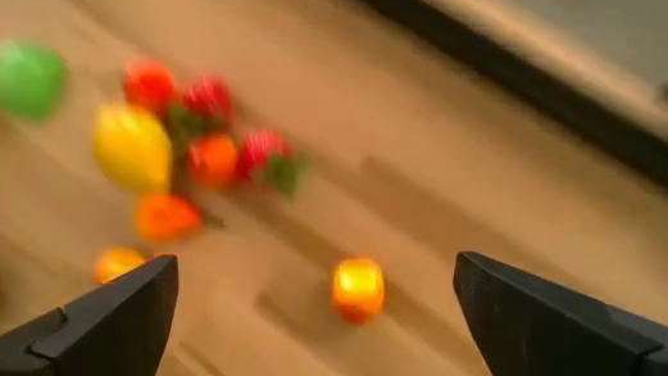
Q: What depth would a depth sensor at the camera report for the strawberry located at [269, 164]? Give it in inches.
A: Its depth is about 8.7 inches.
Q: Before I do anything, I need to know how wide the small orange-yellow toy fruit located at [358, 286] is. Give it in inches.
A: roughly 1.0 inches
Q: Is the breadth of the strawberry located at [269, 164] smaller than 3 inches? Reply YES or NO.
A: YES
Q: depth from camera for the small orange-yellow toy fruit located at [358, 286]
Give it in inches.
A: Looks like 8.5 inches.
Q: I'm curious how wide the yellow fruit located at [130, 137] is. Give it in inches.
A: The yellow fruit located at [130, 137]: about 1.7 inches.
